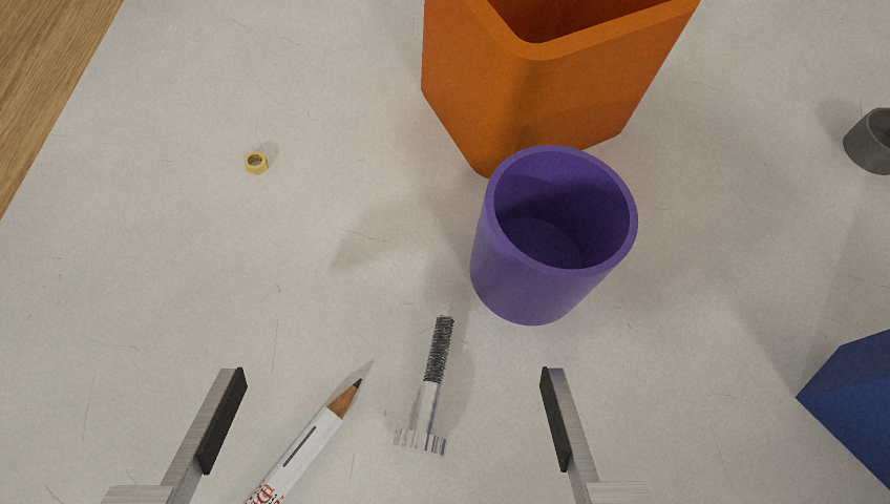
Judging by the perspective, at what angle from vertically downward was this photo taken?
27°
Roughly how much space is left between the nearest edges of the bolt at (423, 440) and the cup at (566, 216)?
1.7 cm
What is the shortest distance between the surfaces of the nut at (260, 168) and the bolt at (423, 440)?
11.2 cm
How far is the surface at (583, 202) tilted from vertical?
1°
